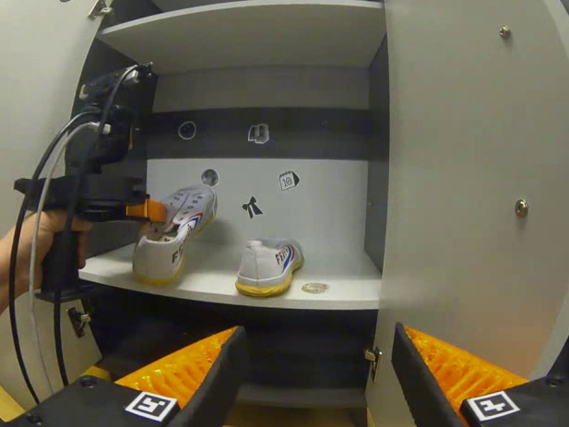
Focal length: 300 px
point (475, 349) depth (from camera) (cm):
11
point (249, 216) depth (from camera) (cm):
60
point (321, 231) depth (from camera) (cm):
59
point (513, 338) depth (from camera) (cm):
9
